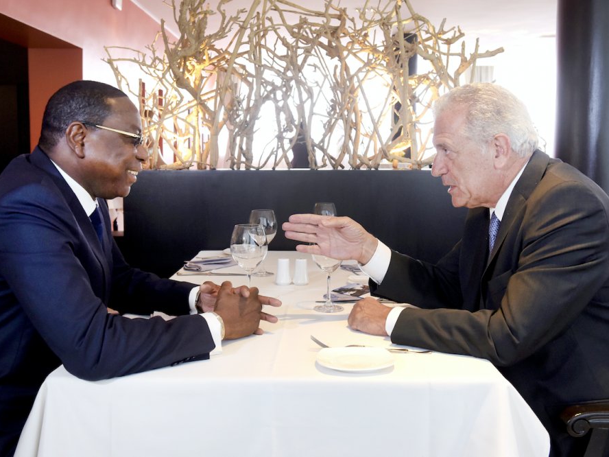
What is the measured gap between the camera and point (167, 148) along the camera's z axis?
1019cm

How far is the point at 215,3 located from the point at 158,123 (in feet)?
18.2

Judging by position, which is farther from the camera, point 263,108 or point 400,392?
point 263,108

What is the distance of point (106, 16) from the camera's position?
7142 millimetres

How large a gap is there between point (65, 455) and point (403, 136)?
2648mm

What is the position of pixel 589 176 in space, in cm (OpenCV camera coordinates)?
(167, -31, 367)

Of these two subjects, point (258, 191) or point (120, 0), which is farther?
point (120, 0)

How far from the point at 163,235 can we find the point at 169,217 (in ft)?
0.35

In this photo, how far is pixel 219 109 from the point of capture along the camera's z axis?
11.0ft

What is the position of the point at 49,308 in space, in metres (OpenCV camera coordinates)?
(-0.52, 0.16, 1.27)

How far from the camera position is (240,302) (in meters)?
1.51

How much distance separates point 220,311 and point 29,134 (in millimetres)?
6959

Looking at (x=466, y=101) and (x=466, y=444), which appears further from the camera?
(x=466, y=101)

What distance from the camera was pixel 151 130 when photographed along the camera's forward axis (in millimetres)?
3534

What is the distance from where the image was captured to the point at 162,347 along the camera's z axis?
1288 mm

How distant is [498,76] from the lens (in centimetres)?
1562

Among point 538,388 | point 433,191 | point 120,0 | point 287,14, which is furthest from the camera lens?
point 287,14

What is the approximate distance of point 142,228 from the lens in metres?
3.53

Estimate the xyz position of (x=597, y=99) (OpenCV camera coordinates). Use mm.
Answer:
(1687, -740, 3612)

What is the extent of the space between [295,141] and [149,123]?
0.89 m

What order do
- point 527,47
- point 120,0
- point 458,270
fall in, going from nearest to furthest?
point 458,270 < point 120,0 < point 527,47

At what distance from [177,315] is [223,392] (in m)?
0.75

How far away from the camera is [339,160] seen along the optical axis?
346 centimetres
